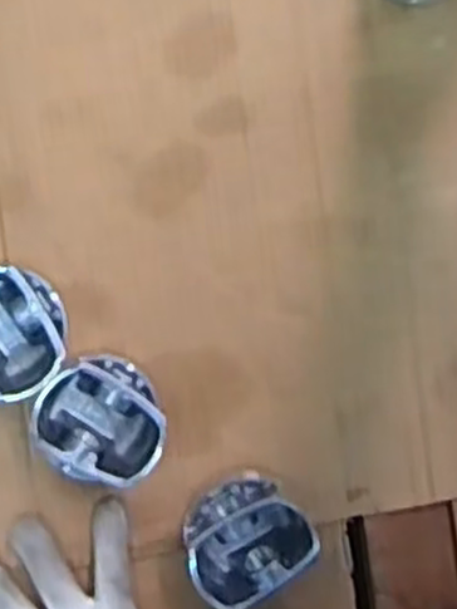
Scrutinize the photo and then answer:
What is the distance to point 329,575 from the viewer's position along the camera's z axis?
0.607m

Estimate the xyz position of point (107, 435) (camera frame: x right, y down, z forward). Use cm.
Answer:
(-7.3, 7.9, 57.0)

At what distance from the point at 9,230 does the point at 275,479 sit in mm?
227

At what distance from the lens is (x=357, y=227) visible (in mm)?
605

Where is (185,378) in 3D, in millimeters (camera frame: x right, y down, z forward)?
(-27, 46, 590)

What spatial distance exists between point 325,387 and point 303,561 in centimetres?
11.3

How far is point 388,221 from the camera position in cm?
60.8

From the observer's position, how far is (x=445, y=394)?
0.617 metres

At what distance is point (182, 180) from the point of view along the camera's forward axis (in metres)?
0.588

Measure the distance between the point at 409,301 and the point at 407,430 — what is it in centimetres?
8.3

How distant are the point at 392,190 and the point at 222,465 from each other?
0.205 meters

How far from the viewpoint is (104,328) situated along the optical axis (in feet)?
1.891

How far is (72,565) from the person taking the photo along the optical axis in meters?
0.578

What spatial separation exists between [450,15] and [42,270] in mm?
305

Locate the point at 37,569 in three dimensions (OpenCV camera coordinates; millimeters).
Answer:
(-115, 159, 564)

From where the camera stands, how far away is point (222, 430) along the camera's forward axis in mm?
594

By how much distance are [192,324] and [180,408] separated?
53mm

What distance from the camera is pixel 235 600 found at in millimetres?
552
